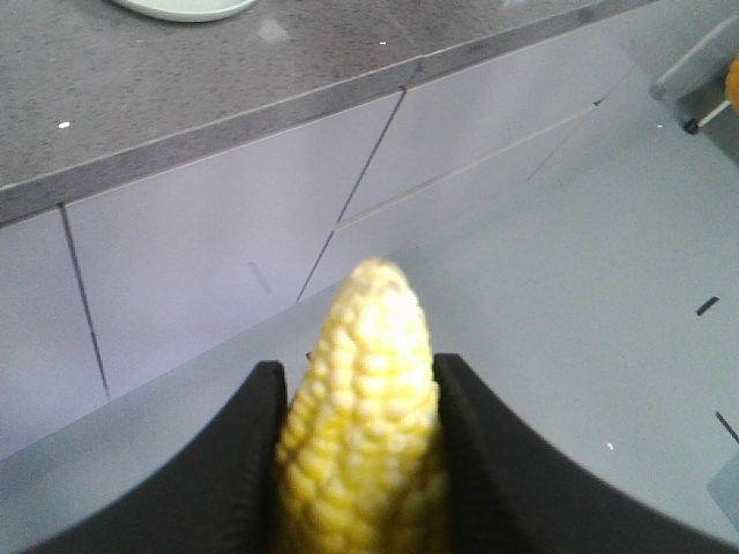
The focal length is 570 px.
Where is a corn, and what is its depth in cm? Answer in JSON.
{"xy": [360, 468], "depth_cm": 8.3}
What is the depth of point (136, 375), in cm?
98.7
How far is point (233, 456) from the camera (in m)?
0.080
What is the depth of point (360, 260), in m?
1.245
